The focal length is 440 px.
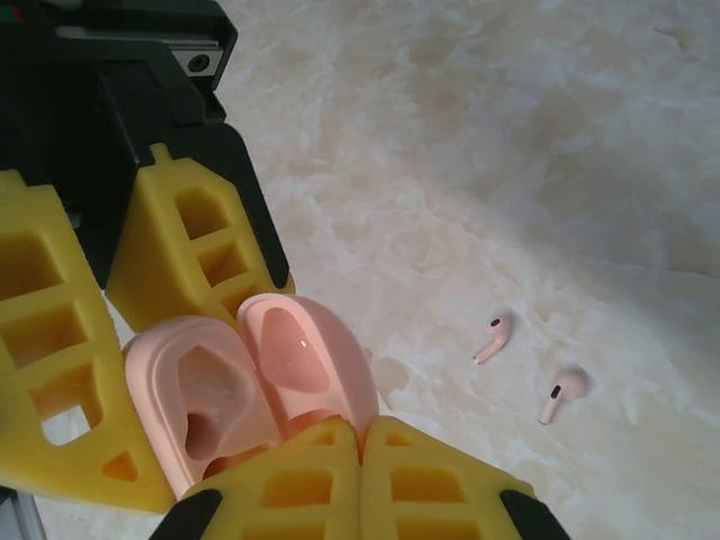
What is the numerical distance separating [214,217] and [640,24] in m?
0.366

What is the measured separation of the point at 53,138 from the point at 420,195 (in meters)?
0.269

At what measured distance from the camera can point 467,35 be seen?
0.374 meters

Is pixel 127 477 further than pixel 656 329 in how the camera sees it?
No

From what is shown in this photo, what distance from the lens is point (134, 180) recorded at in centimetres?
8.6

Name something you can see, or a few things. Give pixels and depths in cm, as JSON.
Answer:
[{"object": "open lid", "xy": [306, 358], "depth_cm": 8.5}]

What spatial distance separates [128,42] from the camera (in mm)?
89

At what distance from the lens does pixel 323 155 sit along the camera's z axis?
383mm

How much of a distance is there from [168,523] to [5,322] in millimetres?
39

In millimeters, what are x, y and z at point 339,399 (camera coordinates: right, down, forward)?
(-4, 23, 83)

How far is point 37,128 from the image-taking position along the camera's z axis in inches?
3.34

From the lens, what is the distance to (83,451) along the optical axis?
7.2 centimetres

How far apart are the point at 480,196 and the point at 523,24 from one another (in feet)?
0.527

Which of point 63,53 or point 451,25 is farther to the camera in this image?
point 451,25

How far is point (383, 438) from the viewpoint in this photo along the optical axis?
81mm

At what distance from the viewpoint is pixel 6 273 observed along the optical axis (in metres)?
0.071

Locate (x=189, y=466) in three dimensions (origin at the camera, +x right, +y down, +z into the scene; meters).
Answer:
(-0.029, 0.033, 0.076)

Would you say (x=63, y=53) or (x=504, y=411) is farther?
(x=504, y=411)
